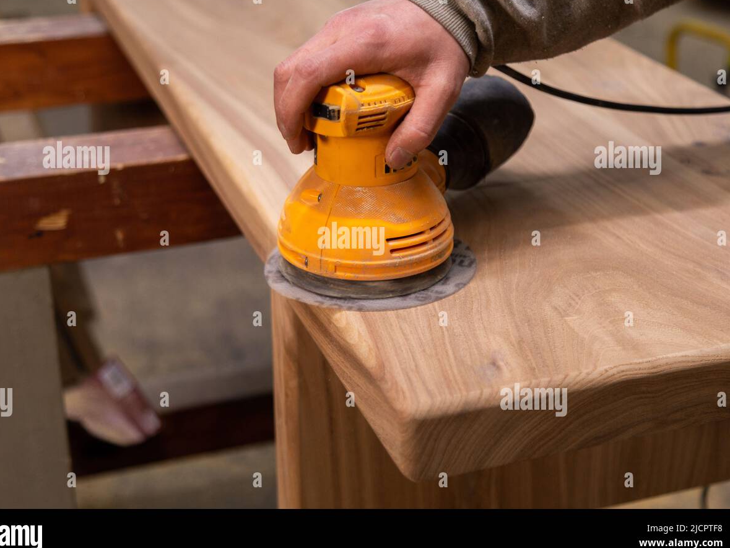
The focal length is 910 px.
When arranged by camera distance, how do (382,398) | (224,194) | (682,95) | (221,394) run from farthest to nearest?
(221,394)
(682,95)
(224,194)
(382,398)

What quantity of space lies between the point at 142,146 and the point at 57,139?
0.35ft

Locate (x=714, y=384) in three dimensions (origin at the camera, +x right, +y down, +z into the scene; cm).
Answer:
(26, 8, 69)

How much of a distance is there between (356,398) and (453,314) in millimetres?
105

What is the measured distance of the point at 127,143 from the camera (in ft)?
3.78

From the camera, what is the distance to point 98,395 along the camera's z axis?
1732 millimetres

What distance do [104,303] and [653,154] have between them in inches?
76.3

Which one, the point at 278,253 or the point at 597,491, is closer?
the point at 278,253

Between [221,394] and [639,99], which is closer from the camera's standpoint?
[639,99]

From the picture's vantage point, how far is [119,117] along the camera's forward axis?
2.39m

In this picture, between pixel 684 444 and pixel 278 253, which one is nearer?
pixel 278 253

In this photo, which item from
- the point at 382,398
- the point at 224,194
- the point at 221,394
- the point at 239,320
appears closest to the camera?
the point at 382,398

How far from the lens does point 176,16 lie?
1.45 m

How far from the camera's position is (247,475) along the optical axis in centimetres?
207

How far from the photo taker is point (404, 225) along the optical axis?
2.42 ft

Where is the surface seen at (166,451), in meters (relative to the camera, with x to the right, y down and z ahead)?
(-0.37, 0.33, 1.67)

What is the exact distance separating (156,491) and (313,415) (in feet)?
3.85

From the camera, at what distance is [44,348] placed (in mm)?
1141

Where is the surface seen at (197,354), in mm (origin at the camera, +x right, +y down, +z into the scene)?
(-447, 214, 2409)

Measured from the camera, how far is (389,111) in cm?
70

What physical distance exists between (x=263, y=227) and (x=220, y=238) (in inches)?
13.8

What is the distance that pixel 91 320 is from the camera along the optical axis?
7.08 ft

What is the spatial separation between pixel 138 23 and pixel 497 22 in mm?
806
